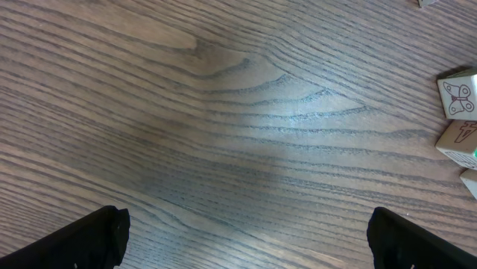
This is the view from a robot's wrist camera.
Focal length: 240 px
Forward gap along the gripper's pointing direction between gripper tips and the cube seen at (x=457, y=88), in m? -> About 0.090 m
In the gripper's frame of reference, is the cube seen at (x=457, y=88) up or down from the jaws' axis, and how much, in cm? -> Up by 2.9 cm
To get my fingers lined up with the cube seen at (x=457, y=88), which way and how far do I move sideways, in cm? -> Right by 14.9 cm
